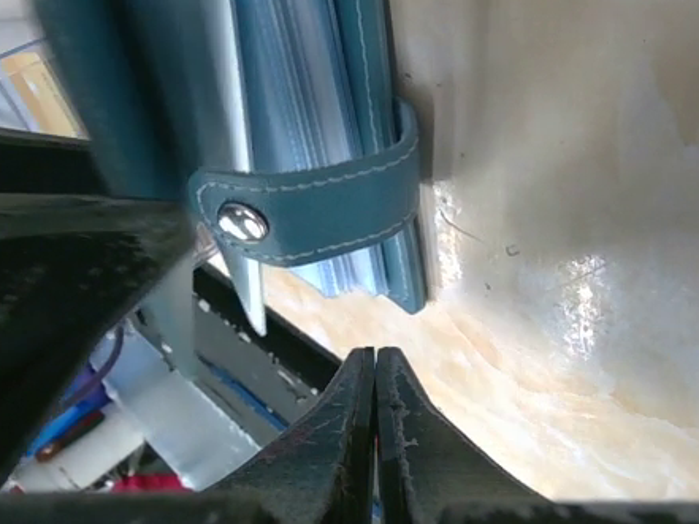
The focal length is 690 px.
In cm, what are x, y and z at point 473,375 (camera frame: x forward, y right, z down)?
(18.1, 3.3, 3.0)

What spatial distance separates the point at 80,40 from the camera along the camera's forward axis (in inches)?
5.53

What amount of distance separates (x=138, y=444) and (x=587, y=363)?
96.8 centimetres

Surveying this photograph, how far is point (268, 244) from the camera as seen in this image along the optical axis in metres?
0.126

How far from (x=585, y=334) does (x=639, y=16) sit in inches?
2.63

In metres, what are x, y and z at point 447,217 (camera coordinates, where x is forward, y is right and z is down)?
(0.148, 0.021, -0.010)

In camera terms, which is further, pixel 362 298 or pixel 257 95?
pixel 362 298

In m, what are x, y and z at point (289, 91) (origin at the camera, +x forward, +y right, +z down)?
(0.130, -0.011, -0.032)

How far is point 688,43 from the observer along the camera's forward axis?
0.281ft

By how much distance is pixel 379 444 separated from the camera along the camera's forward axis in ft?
0.314

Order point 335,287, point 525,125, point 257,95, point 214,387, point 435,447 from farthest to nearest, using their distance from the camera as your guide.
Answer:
point 214,387 → point 335,287 → point 257,95 → point 525,125 → point 435,447

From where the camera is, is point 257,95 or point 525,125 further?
point 257,95

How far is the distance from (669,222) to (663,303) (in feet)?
0.058

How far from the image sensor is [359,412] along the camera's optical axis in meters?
0.103

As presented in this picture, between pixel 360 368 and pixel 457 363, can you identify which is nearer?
pixel 360 368

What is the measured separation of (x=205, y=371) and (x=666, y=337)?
0.321 meters

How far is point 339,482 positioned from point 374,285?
91 mm

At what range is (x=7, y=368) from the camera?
4.64 inches

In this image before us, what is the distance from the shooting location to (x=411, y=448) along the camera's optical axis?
8.9 centimetres

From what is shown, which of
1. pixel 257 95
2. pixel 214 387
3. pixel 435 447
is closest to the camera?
pixel 435 447

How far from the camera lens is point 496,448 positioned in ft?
0.640

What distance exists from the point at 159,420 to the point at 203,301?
1.345ft

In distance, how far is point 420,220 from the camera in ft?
0.513
